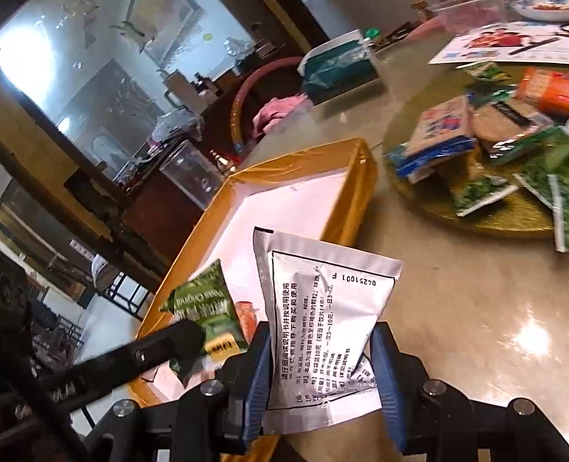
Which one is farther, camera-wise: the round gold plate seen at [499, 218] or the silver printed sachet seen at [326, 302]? The round gold plate.
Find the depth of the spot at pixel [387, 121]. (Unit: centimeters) 41.3 cm.
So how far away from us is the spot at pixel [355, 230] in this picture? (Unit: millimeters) 247 mm.
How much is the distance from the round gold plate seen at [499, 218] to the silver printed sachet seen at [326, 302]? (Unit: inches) 6.6 in.
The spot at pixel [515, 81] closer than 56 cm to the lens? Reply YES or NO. YES.
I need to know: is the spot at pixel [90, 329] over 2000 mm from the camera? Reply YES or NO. YES.
